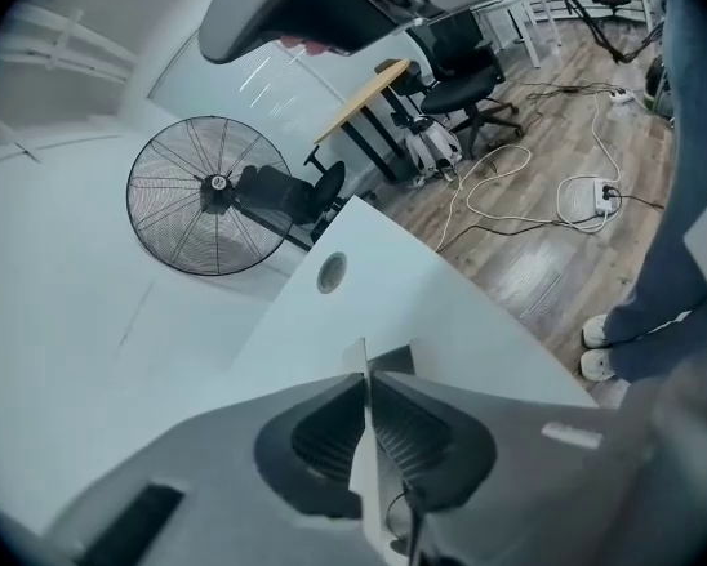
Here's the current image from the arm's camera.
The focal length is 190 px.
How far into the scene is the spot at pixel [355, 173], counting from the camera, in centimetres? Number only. 200
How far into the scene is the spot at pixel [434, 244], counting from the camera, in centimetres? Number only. 109
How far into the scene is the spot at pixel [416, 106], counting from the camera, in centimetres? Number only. 157
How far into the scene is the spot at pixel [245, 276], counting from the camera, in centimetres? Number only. 89
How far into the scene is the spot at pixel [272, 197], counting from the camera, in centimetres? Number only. 97
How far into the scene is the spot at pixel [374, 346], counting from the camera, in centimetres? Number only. 19
